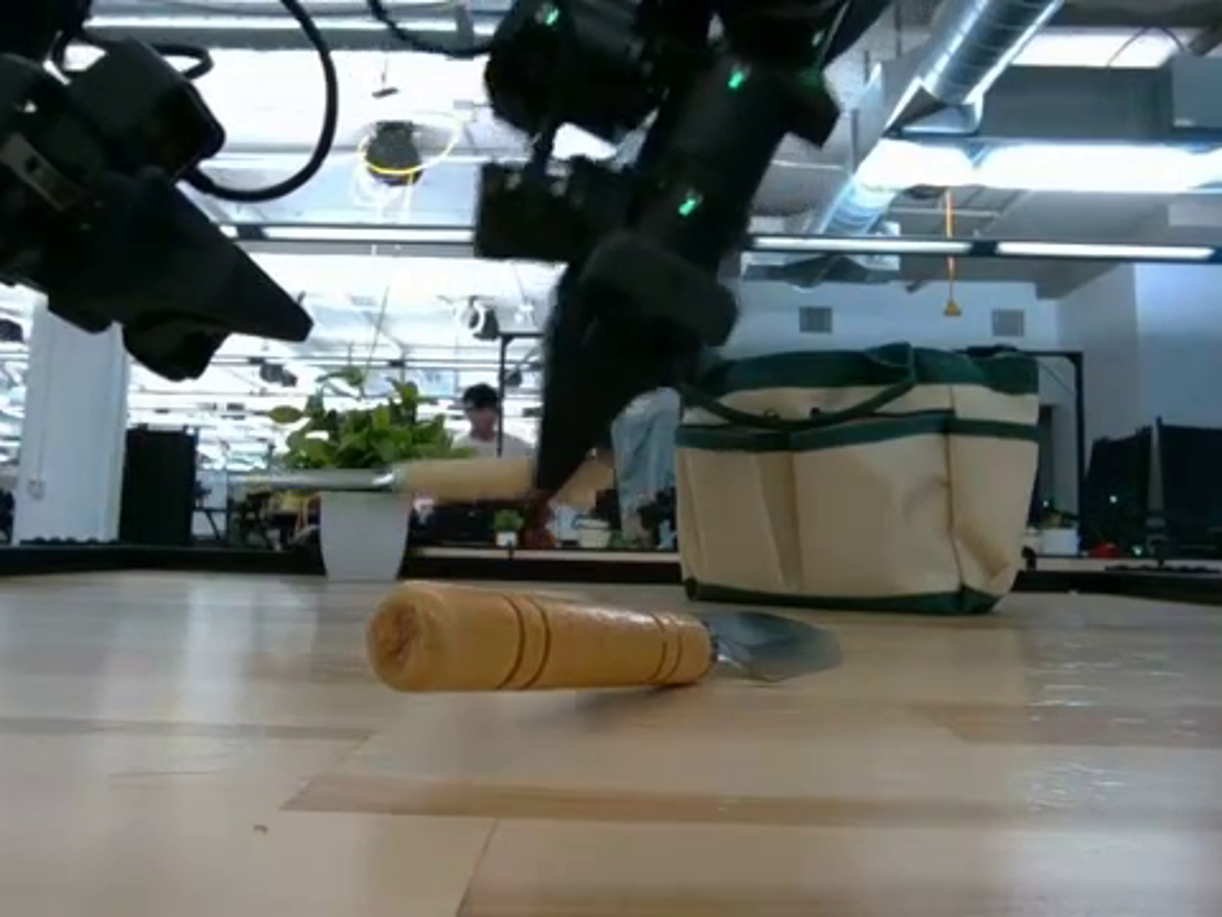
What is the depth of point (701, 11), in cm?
35.9
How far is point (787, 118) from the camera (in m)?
0.370
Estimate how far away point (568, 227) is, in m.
0.349
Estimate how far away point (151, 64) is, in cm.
34.2
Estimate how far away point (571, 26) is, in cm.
35.6
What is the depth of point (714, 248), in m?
0.362
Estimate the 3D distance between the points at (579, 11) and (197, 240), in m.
0.187
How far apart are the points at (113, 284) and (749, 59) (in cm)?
27.4
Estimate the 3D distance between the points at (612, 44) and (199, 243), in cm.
19.0
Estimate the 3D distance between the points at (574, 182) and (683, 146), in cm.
5.0
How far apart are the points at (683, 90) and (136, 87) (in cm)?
22.6
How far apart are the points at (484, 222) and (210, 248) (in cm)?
11.0
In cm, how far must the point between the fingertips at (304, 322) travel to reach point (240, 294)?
2.6
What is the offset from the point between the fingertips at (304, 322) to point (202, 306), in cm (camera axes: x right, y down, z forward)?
-3.5, -0.4, -1.6
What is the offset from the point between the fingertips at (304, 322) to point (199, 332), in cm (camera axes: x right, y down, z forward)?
-4.4, 0.4, 0.0
